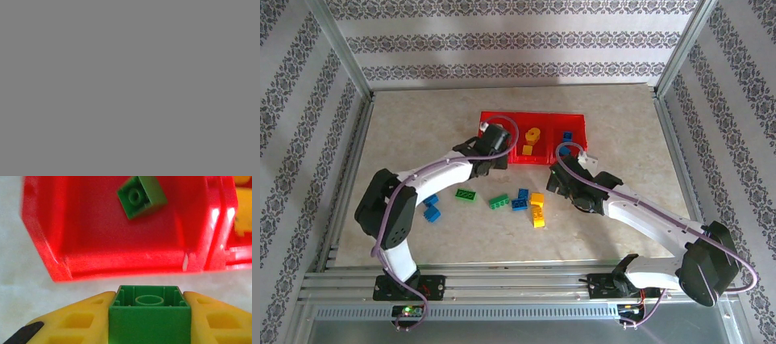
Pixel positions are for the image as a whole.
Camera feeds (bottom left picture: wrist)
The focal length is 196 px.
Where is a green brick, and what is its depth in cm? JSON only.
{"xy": [150, 319], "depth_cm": 6.9}
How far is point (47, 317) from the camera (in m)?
0.067
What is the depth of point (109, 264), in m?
0.149
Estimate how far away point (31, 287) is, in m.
0.177
